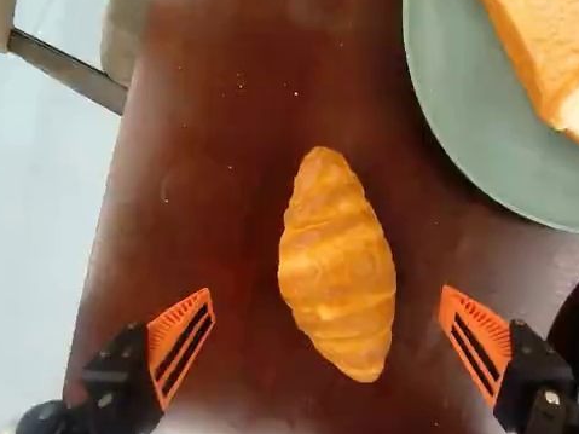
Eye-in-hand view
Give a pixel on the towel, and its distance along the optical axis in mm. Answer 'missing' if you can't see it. missing
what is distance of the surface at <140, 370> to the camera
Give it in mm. 116
